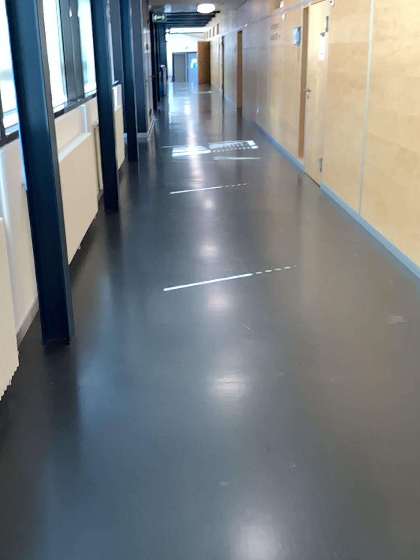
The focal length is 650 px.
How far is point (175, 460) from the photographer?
2573 mm

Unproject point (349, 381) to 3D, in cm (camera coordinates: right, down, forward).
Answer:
(67, 49, 317)

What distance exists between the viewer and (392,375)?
3.23 m

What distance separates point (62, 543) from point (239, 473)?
71cm

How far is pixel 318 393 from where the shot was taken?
3.06 metres

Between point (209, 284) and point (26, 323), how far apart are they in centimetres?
141

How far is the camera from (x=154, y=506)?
7.61ft

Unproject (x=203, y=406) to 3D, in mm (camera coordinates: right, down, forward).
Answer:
(-32, 571, 2968)

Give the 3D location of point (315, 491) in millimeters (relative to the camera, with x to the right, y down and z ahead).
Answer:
(381, 763, 2390)

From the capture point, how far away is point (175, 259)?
16.2 ft

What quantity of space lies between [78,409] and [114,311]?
3.79 ft

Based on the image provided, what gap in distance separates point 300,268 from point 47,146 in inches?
83.3

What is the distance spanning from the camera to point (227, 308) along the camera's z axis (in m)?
4.07

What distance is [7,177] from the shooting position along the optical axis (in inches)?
133

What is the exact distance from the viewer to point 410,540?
2.16m

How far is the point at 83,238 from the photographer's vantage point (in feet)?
16.1
